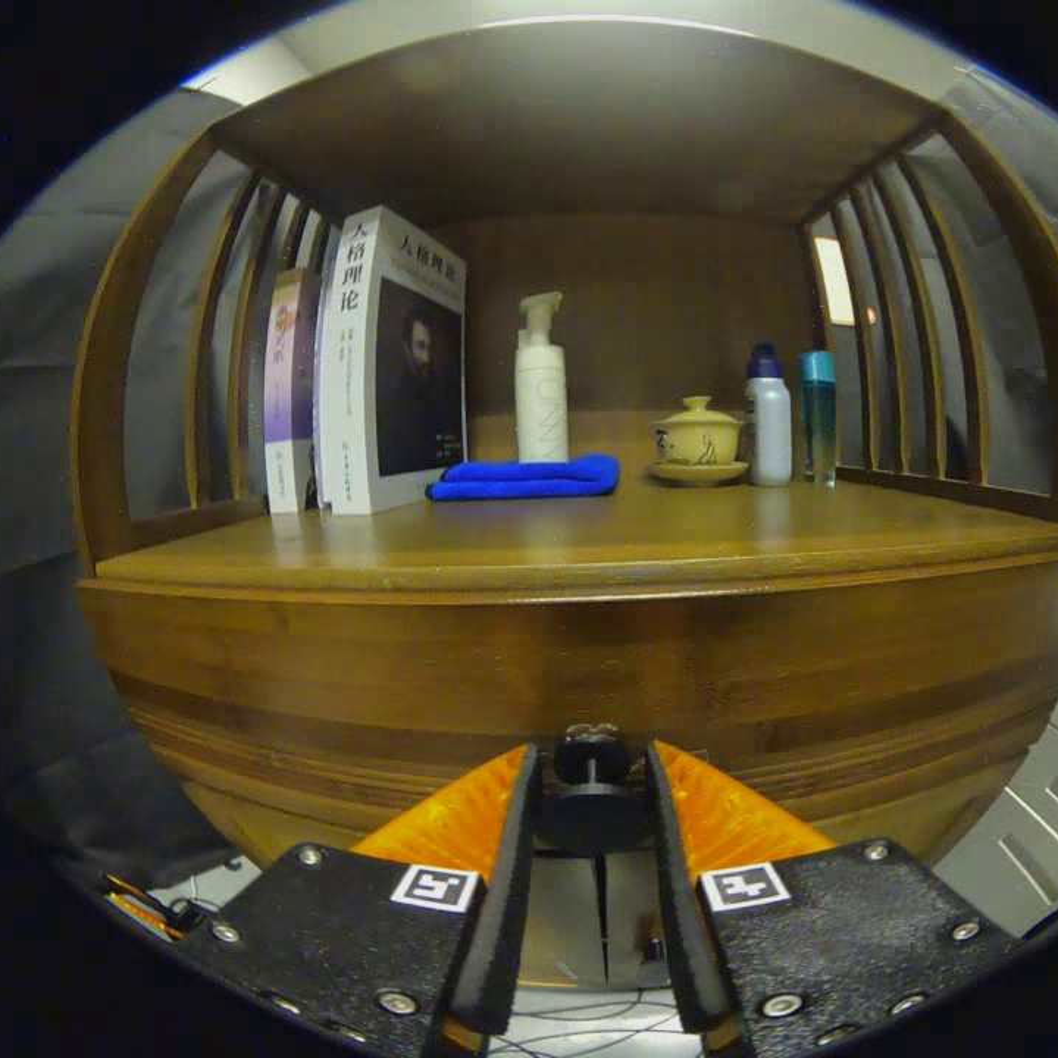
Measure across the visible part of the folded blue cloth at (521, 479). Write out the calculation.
Real size: about 14.1 cm
Edges: (432, 485), (619, 474)
Apparent size = sqrt((619 - 432)^2 + (485 - 474)^2) = 187 px
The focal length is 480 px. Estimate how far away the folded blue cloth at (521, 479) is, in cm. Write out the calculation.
Distance from the camera = focal length * real size / apparent size = 480 * 14.1 / 187 = 36.2 cm
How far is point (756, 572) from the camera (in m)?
0.151
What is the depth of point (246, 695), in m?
0.154
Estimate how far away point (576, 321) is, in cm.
45.6
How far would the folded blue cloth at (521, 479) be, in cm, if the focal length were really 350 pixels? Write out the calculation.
Distance from the camera = focal length * real size / apparent size = 350 * 14.1 / 187 = 26.4 cm
